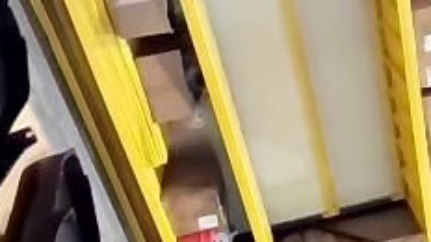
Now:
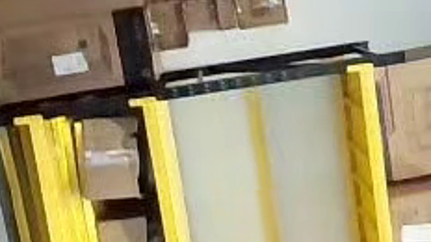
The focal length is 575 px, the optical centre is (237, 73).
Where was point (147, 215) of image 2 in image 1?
[180, 47]
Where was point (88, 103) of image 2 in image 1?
out of view
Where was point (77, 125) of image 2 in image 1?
out of view
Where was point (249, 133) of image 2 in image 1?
out of view
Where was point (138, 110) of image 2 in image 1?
out of view
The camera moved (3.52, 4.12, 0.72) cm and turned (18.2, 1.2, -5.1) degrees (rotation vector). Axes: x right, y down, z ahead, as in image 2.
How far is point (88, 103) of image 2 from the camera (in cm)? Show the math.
In image 1: out of view, so can't triangulate
Depth ≈ 172.1 cm
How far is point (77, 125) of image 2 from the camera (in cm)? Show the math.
In image 1: out of view, so can't triangulate
Depth ≈ 173.2 cm
